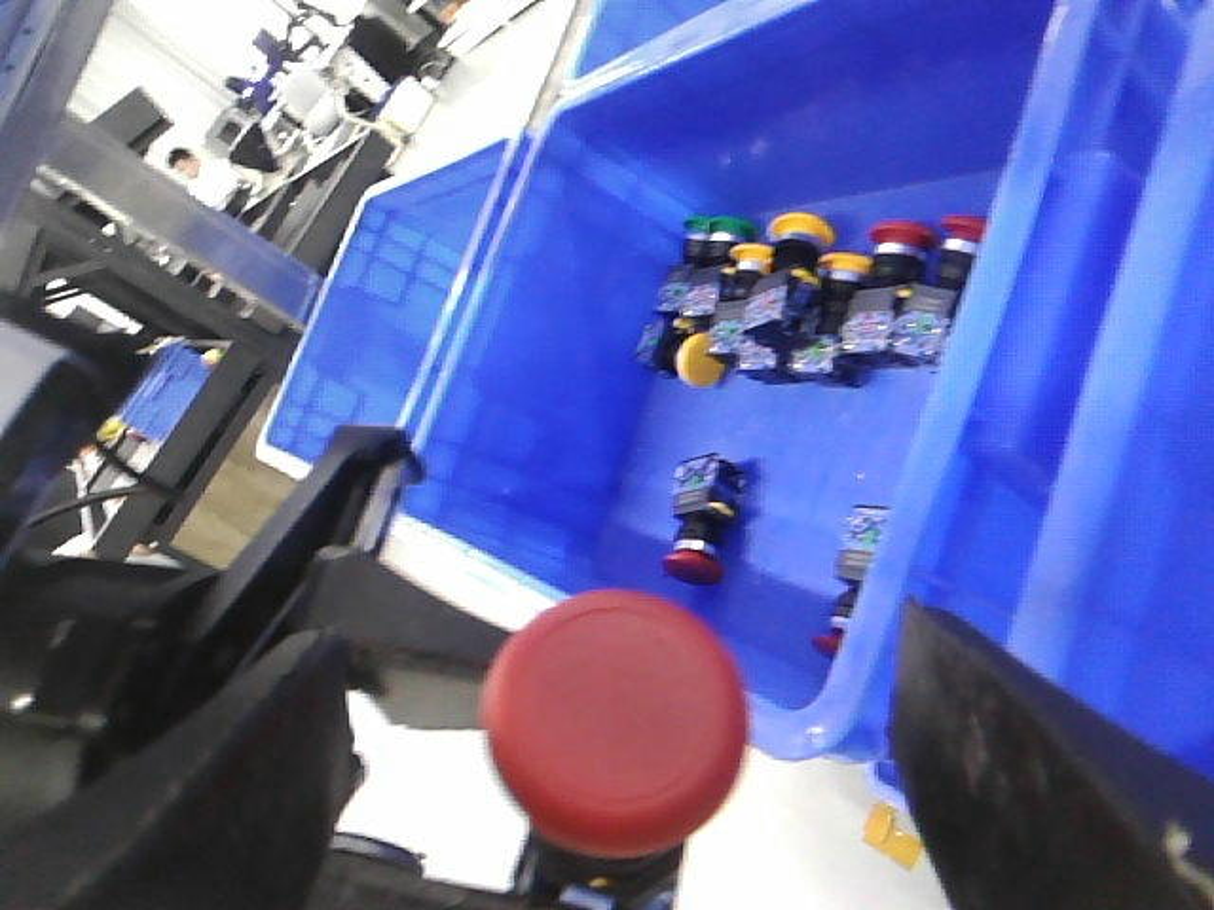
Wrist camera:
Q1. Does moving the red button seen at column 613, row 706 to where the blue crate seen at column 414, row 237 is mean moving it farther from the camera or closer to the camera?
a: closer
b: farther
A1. b

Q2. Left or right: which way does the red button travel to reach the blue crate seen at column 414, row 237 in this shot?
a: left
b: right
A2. a

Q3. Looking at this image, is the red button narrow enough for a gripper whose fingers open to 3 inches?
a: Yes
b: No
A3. a

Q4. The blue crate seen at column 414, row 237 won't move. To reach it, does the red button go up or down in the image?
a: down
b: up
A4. b

